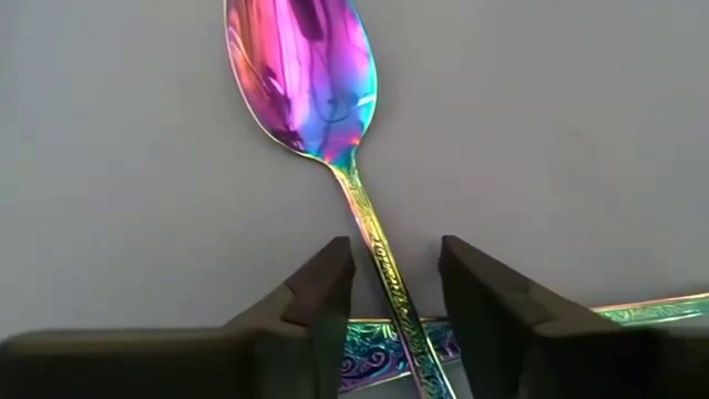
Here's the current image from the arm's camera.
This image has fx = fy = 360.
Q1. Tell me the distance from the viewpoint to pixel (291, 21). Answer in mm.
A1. 96 millimetres.

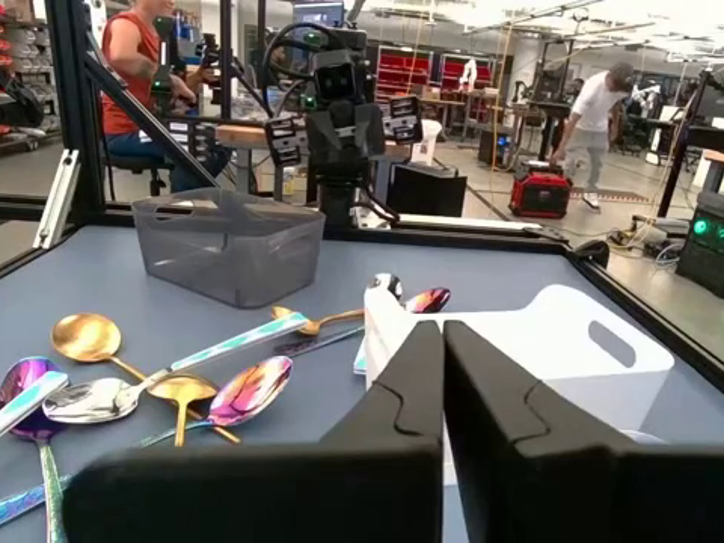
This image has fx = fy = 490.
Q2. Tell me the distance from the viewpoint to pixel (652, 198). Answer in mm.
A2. 4246 millimetres.

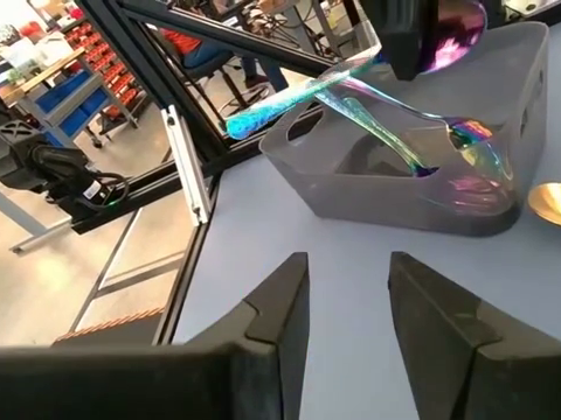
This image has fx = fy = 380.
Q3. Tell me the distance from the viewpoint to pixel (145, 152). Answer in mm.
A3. 3903 millimetres.

